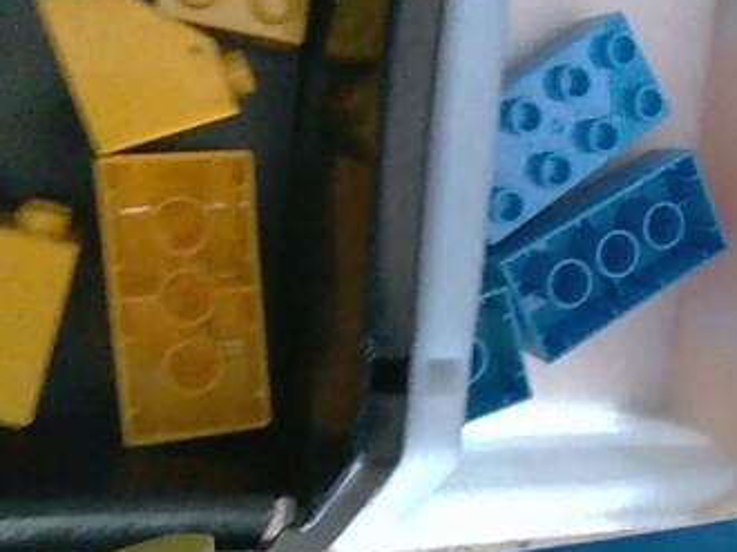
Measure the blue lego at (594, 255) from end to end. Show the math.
Real span ≈ 6.2 cm
Endpoints: (518, 305), (704, 185)
Span in the image = sqrt((704 - 518)^2 + (305 - 185)^2) = 221 px
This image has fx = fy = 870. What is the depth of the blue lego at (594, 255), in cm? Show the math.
Distance from the camera = focal length * real span / span in the image = 870 * 6.2 / 221 = 24.4 cm
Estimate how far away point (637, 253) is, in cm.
22.9
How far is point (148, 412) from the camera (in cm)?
19.0
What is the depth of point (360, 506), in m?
0.175
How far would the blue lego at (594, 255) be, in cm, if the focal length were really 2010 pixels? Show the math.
Distance from the camera = focal length * real span / span in the image = 2010 * 6.2 / 221 = 56.4 cm
